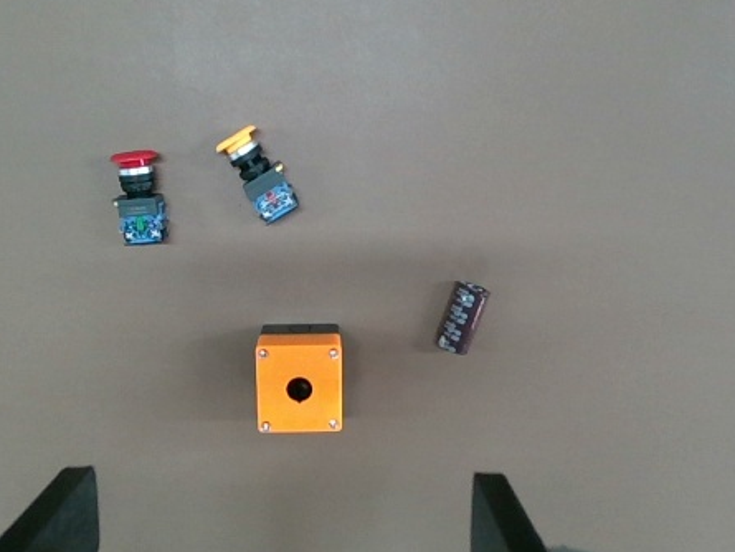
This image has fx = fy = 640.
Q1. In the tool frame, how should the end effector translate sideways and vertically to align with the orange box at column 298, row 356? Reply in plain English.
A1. Aligning the claw with the orange box at column 298, row 356 in the end effector's frame takes 15 millimeters left and 67 millimeters down.

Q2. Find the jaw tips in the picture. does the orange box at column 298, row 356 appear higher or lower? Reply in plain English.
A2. The orange box at column 298, row 356 is higher in the picture.

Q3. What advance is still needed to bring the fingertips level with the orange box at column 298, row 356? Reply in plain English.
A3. The forward distance from the fingertips along the approach axis to the orange box at column 298, row 356 is 366 millimeters.

